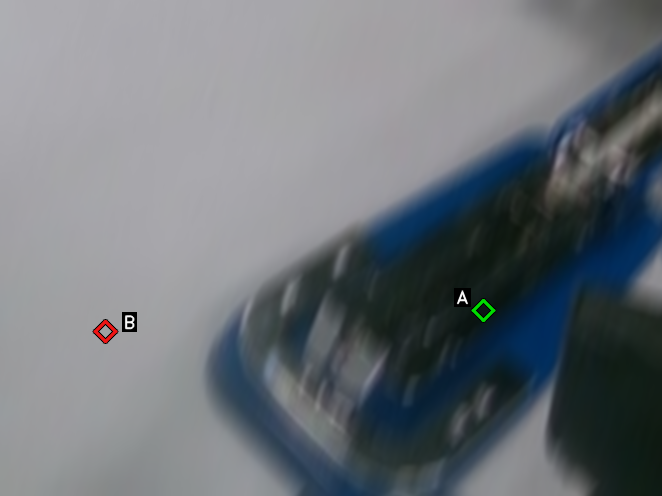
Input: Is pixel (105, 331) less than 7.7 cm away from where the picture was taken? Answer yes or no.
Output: no
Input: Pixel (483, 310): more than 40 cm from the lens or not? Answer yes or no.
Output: no
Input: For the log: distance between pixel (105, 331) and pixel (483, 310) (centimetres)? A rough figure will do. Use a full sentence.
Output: Measured point to point, pixel (105, 331) and pixel (483, 310) are 8 cm apart.
